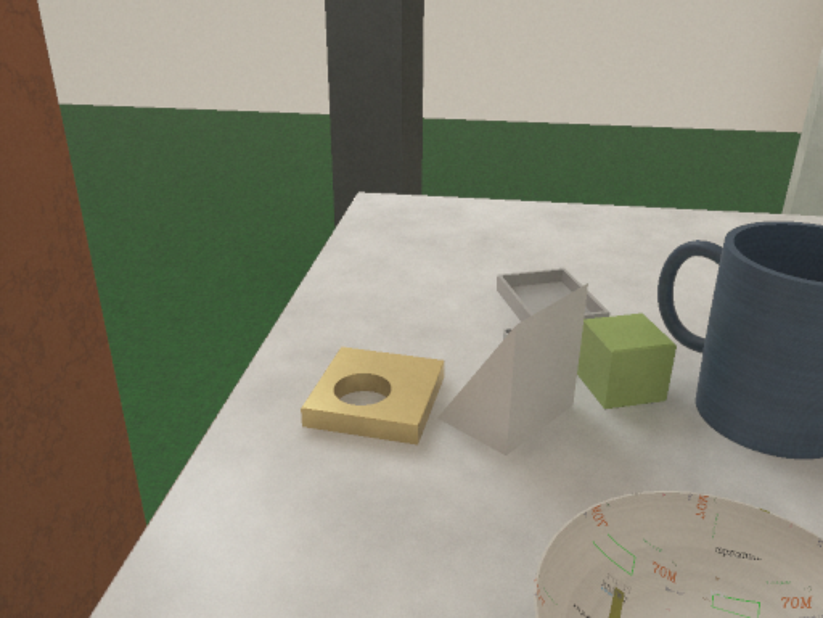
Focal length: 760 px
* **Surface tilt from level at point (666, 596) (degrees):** 3
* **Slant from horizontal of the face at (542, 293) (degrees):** 0
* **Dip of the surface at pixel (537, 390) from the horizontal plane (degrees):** 90
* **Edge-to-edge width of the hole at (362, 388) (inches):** 1.4
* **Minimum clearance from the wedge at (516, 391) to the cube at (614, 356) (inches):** 0.6
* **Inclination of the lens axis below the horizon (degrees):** 28
